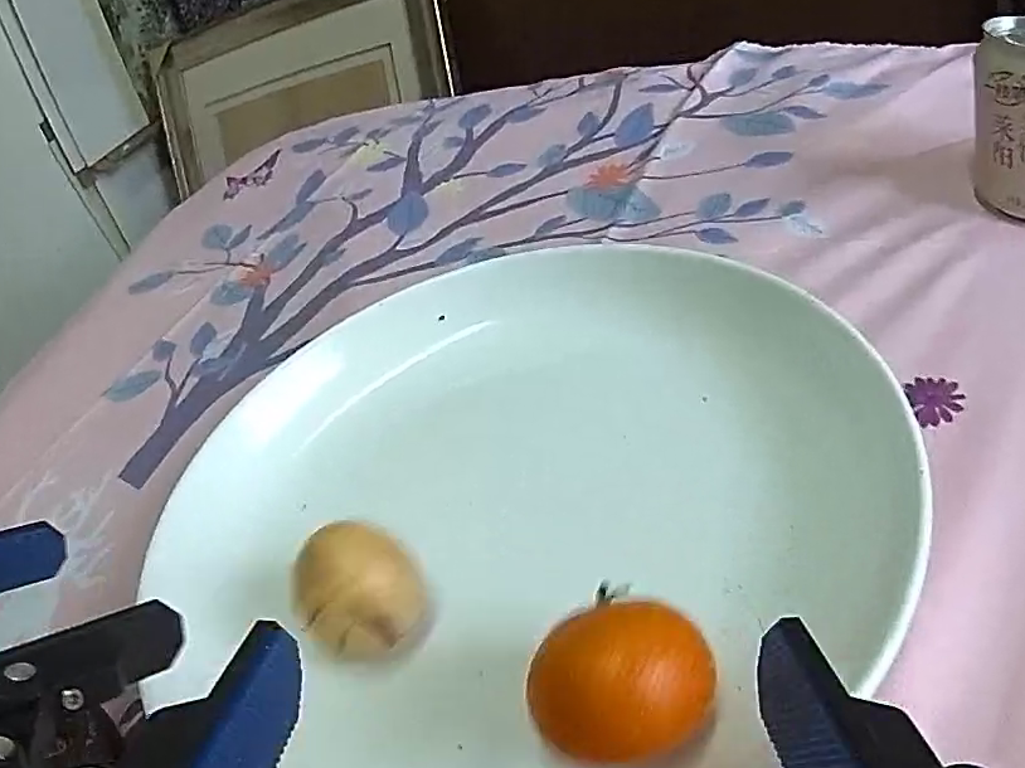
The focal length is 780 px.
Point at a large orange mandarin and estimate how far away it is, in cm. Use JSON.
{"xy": [622, 677], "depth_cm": 17.2}
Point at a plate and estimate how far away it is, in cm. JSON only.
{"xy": [678, 428], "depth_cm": 26.8}
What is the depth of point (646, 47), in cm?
104.8
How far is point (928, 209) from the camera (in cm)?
33.6
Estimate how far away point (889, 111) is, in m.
0.410
